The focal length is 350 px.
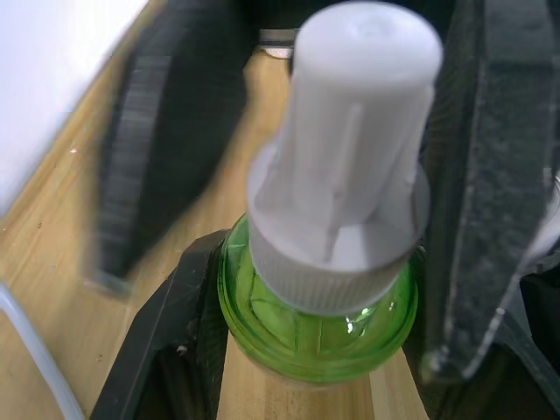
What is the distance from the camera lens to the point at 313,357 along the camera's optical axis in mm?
63

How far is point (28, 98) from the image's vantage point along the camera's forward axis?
9.48 inches

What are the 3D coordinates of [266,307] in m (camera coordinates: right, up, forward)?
(-0.002, -0.019, 0.064)

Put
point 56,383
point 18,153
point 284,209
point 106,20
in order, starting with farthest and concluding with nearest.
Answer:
1. point 106,20
2. point 18,153
3. point 56,383
4. point 284,209

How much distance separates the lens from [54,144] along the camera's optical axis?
269 millimetres

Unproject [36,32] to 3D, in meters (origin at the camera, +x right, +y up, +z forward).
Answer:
(-0.171, 0.123, 0.244)

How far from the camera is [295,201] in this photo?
0.052 meters

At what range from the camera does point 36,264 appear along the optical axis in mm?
204

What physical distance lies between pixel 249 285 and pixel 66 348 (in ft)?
0.527

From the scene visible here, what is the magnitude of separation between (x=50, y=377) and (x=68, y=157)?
161mm

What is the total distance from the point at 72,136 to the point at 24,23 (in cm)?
8.1

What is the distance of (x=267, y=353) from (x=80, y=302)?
168mm

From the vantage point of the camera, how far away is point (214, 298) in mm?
68

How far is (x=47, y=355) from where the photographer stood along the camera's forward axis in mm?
172

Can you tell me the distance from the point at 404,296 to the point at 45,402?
7.05 inches

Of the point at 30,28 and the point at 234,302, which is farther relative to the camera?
the point at 30,28

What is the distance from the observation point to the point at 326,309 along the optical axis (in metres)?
0.058

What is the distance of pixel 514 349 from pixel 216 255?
0.187ft

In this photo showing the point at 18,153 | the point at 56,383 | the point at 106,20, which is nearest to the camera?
the point at 56,383

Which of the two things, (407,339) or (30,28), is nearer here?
(407,339)

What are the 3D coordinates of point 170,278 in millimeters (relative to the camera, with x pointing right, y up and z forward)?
(-22, -14, 70)

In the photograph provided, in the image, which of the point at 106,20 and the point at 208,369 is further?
the point at 106,20

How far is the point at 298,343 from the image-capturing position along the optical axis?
2.50 inches
